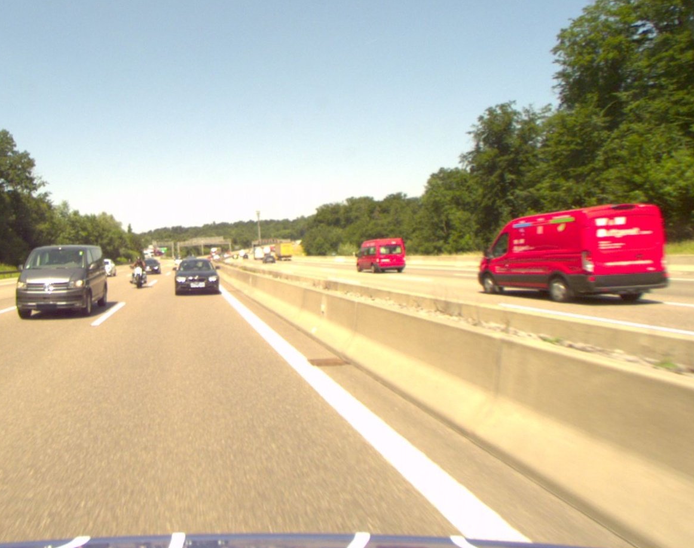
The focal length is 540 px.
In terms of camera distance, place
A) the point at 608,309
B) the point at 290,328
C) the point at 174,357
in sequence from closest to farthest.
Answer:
the point at 174,357
the point at 290,328
the point at 608,309

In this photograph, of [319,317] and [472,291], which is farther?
[472,291]

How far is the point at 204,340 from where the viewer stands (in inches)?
399

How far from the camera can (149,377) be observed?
6.97 meters

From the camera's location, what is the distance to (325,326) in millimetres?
9573

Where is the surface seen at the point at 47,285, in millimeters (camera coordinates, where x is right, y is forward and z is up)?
(-7429, 11984, -304)

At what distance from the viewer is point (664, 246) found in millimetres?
13685

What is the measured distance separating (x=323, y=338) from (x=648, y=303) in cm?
807

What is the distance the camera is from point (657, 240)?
544 inches

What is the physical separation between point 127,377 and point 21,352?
310 centimetres

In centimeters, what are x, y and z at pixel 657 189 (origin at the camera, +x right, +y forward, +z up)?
(2085, 4862, 628)

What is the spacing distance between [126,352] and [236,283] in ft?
52.9

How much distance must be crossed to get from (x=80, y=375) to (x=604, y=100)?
230ft

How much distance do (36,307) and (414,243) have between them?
88.4 ft

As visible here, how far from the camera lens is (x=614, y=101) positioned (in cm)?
5990

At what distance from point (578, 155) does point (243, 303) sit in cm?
5134

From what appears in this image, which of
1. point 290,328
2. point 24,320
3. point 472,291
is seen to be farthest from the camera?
point 472,291

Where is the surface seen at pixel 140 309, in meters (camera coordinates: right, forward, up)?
(-6.52, 15.91, -1.12)

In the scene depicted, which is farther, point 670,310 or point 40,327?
point 670,310

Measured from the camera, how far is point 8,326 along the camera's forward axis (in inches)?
462

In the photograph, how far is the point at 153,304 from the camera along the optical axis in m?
17.3

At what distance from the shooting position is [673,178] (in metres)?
44.8

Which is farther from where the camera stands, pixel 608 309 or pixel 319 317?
pixel 608 309
